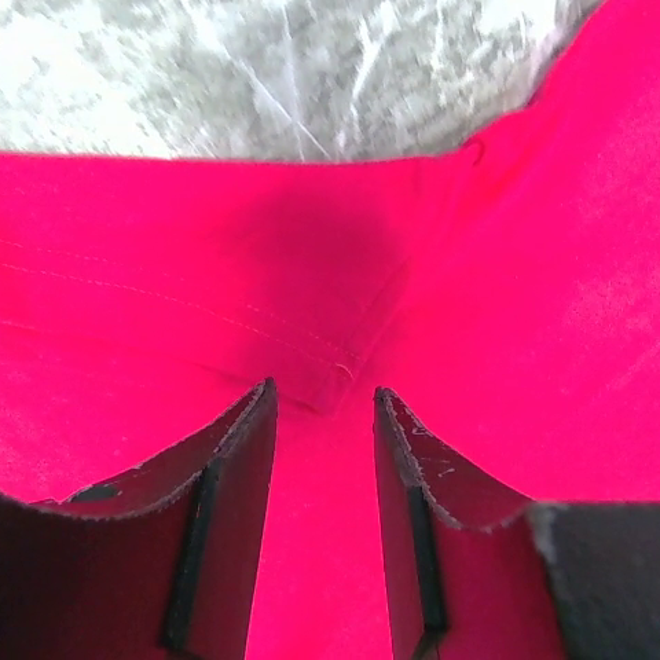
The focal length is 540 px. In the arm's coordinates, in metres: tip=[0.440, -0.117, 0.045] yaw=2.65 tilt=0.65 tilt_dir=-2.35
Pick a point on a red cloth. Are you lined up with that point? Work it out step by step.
Red cloth: at (563, 285)
Spot straight below the gripper: (311, 367)
Error right in the image ≈ 0.090 m
Error up in the image ≈ 0.024 m
Image right, in the arm's axes = (cos(yaw), sin(yaw)) = (cos(2.65), sin(2.65)) = (-0.882, 0.472)
Image up, in the arm's axes = (-sin(yaw), cos(yaw)) = (-0.472, -0.882)
Move = error right × image right + error up × image up = 0.090 × (-0.882, 0.472) + 0.024 × (-0.472, -0.882) = (-0.091, 0.021) m
Target = tip + move = (0.440, -0.117) + (-0.091, 0.021) = (0.349, -0.096) m
Distance to move = √((-0.091)² + 0.021²) = 0.093 m
Lined up (within 0.02 m)? 0.093 ≥ 0.02, so no
